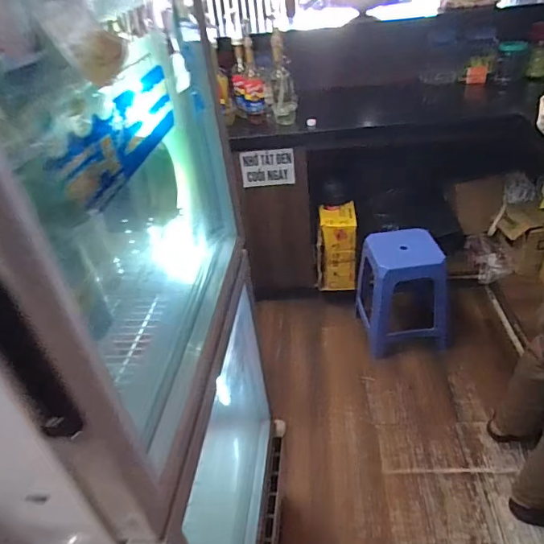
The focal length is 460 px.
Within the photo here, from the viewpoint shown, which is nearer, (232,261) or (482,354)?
(232,261)

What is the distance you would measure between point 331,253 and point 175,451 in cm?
146.1

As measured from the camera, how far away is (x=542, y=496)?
50.58 inches

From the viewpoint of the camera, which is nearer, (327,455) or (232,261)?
(232,261)

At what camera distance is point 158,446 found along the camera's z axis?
51.2 cm

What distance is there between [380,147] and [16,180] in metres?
2.180

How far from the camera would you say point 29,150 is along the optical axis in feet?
0.959

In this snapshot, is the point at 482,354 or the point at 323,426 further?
the point at 482,354

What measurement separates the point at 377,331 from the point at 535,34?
132.0 centimetres

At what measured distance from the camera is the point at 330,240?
189.6cm

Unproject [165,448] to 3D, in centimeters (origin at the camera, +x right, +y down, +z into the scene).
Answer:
(-11.9, 19.7, 50.9)

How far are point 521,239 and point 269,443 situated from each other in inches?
56.29

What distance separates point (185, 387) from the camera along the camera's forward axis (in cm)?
59.2

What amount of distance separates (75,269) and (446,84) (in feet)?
6.653

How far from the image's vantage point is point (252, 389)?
1150 mm

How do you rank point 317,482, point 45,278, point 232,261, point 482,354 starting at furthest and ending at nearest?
point 482,354 > point 317,482 > point 232,261 > point 45,278

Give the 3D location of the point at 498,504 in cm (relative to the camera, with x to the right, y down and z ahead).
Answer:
(67.2, 68.9, 135.2)

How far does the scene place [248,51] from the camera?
67.73 inches

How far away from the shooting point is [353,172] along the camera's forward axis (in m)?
2.317

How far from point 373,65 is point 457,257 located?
3.179ft

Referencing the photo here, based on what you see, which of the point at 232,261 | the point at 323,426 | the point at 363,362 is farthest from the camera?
the point at 363,362

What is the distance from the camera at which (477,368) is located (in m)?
2.040

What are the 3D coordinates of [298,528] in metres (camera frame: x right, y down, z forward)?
(0.077, 0.758, 1.348)
